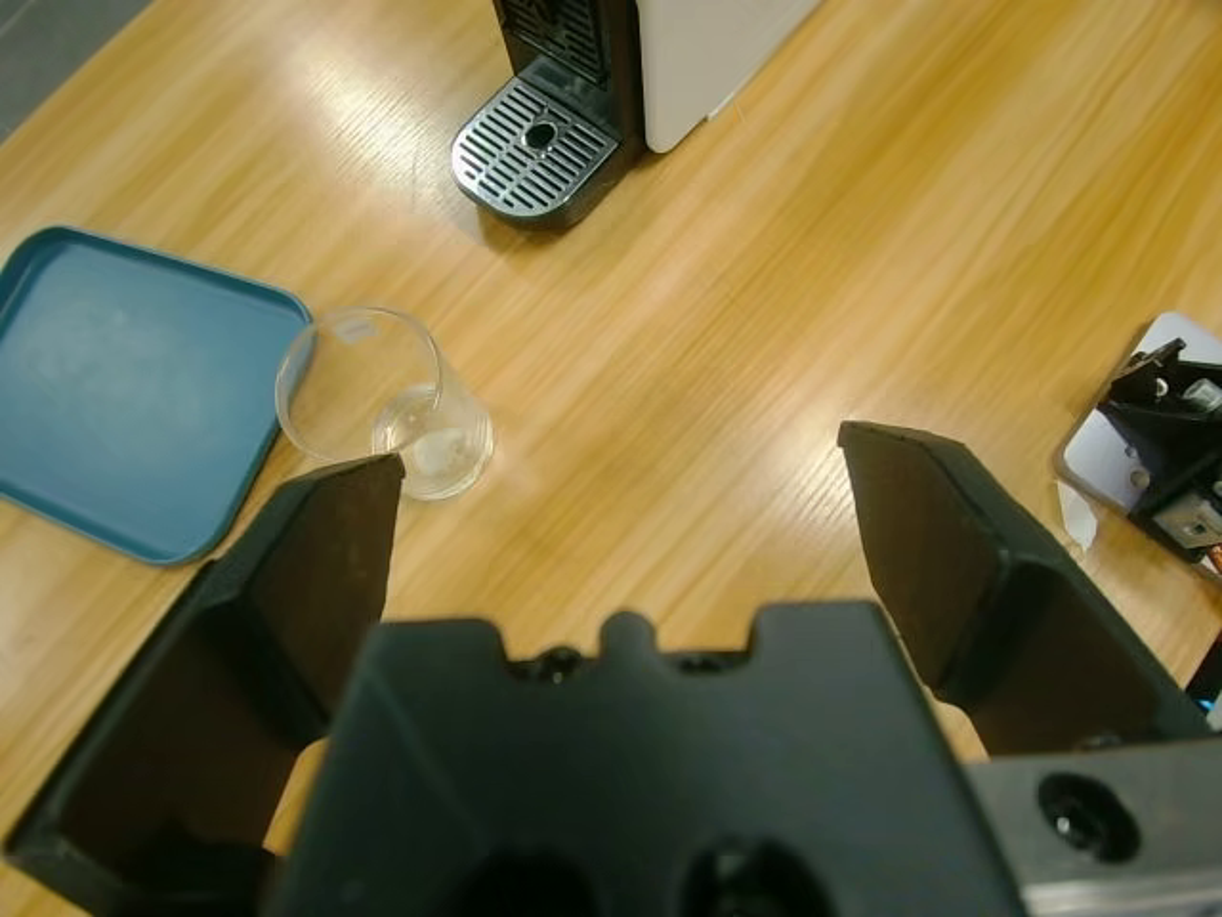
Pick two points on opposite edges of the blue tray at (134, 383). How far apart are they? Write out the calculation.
Actual size ≈ 17.5 cm
Edges: (86, 533), (168, 256)
Size in pixels = √((168 - 86)² + (533 - 256)²) = 289 px
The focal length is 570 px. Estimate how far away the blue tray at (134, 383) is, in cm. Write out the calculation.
Distance = focal length · actual size / size in pixels = 570 · 17.5 / 289 = 34.5 cm
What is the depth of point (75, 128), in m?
0.390
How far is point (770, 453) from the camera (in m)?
0.301
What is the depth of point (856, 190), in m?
0.331
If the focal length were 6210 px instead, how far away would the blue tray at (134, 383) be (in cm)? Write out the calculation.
Distance = focal length · actual size / size in pixels = 6210 · 17.5 / 289 = 376.0 cm
